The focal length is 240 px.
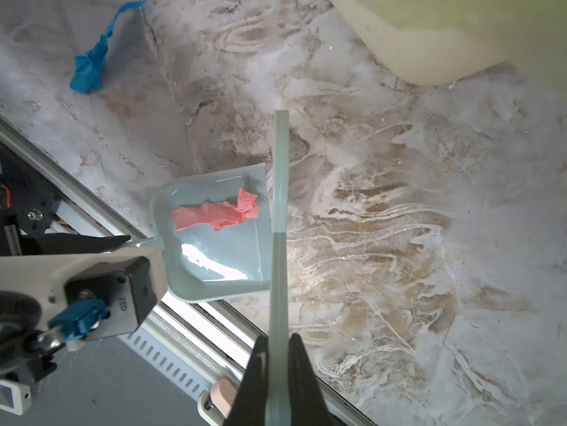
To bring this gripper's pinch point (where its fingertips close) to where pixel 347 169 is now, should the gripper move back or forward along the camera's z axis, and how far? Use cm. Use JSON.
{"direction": "forward", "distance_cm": 14.1}

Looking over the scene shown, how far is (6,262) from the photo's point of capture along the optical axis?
0.13 m

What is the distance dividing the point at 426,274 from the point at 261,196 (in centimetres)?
18.4

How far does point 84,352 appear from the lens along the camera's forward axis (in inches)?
13.00

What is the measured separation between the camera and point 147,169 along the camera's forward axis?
0.26 m

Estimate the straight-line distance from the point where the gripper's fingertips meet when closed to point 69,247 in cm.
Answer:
16.8

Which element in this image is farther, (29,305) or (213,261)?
(213,261)

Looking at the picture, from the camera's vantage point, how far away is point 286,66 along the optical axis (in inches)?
8.76

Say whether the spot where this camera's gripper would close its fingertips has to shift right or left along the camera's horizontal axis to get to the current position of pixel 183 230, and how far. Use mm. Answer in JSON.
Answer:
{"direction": "left", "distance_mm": 103}

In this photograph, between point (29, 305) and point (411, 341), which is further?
point (411, 341)

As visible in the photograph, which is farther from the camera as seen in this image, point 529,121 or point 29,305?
point 529,121

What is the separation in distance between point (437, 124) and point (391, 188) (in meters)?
0.06

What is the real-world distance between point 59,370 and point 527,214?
0.60 metres

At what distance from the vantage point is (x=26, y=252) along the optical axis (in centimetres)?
15.5

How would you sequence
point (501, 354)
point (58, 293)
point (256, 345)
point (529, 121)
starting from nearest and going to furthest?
1. point (256, 345)
2. point (58, 293)
3. point (529, 121)
4. point (501, 354)

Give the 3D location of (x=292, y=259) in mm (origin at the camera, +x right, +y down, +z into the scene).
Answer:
(9, 47, 263)

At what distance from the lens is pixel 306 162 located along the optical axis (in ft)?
0.78

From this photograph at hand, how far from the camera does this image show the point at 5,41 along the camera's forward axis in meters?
0.25

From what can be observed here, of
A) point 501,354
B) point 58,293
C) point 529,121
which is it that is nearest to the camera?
point 58,293

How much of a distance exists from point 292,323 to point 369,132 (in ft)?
0.69

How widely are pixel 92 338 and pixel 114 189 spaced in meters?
0.20

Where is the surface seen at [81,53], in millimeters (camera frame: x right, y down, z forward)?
(-212, -156, 244)

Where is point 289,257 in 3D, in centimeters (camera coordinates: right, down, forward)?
(0.6, 4.6, 26.3)

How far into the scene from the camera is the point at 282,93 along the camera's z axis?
0.23 m

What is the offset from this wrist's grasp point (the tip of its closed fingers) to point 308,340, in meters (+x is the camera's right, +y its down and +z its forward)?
(0.032, 0.090, 0.187)

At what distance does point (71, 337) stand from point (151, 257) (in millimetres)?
49

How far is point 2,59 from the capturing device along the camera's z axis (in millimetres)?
257
